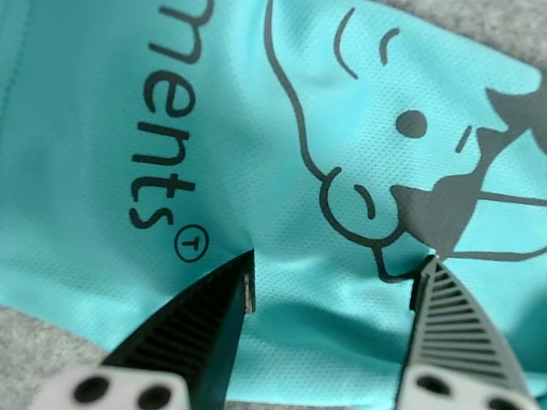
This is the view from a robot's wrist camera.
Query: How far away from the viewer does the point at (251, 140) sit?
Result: 11.6 centimeters
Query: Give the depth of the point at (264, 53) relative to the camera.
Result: 11.1 centimeters
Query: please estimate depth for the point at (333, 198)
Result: 12.2 centimeters
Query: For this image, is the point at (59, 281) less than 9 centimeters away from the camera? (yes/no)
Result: No
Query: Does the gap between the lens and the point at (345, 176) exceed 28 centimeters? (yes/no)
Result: No
